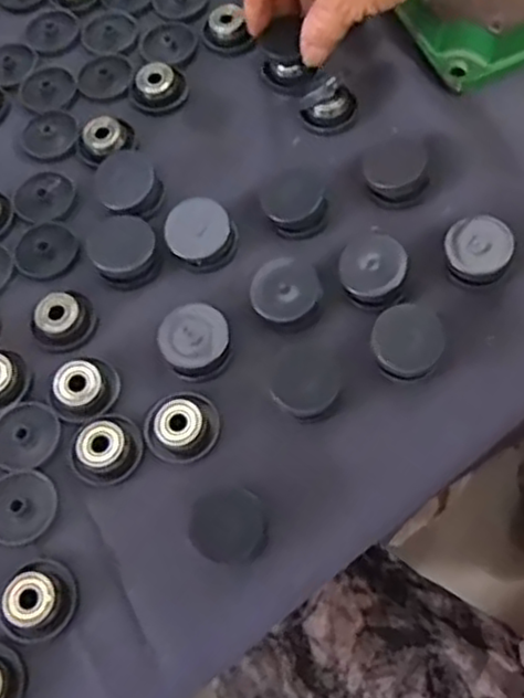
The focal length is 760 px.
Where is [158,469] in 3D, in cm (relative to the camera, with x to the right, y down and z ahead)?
(-4.7, 5.6, 36.0)

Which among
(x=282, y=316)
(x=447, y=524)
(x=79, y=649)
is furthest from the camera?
(x=447, y=524)

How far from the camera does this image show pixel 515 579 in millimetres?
763

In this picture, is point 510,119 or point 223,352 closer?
point 223,352

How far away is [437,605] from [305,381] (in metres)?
0.15

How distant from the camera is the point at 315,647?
37.9 cm

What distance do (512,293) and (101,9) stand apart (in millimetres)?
313

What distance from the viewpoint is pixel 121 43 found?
476 mm

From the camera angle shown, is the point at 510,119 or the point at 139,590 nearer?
the point at 139,590

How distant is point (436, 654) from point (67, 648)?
0.18 m

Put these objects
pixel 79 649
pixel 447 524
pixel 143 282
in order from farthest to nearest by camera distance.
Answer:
pixel 447 524
pixel 143 282
pixel 79 649

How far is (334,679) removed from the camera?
0.38 meters

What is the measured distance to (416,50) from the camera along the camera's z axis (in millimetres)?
435

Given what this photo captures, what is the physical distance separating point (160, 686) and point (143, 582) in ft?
0.14

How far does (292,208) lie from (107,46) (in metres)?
0.18

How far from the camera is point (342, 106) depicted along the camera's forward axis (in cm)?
42.6

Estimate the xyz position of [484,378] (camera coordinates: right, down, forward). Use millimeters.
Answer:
(108, 14, 360)

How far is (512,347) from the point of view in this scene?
1.197ft

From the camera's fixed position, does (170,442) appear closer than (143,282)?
Yes

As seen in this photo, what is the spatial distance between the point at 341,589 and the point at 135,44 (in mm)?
338

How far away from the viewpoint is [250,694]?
0.40 metres

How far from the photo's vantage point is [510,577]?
0.76m

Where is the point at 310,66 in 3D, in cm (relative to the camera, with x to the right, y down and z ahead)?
(2.8, -16.0, 43.3)
